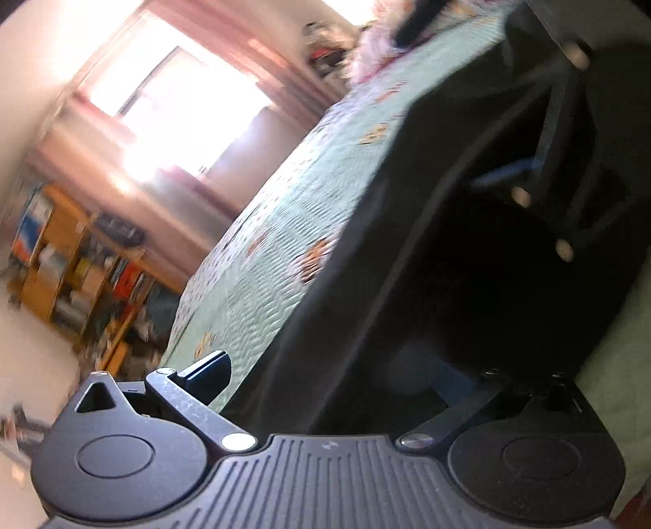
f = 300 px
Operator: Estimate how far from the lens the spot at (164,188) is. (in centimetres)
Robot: 209
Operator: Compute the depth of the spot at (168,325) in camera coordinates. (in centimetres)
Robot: 206
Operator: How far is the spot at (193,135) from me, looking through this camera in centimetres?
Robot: 219
